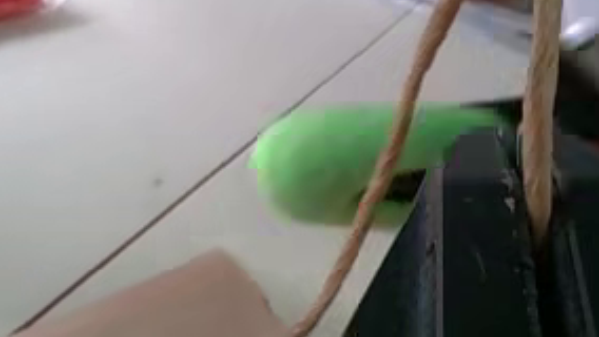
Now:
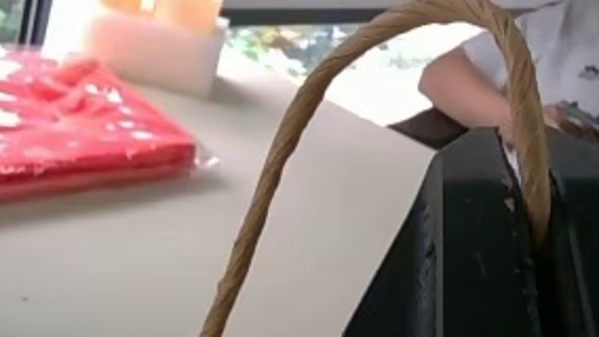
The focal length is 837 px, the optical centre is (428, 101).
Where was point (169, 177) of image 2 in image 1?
[14, 17]
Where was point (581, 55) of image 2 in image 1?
out of view
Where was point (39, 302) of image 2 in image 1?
out of view
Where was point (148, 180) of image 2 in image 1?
out of view
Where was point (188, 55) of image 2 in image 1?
out of view
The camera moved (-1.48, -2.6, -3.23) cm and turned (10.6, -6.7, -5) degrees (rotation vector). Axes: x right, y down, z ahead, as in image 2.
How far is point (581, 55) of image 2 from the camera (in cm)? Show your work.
Match in image 1: out of view, so can't triangulate
Depth ≈ 118.1 cm
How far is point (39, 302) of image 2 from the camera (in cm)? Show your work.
Match in image 1: out of view, so can't triangulate
Depth ≈ 41.0 cm
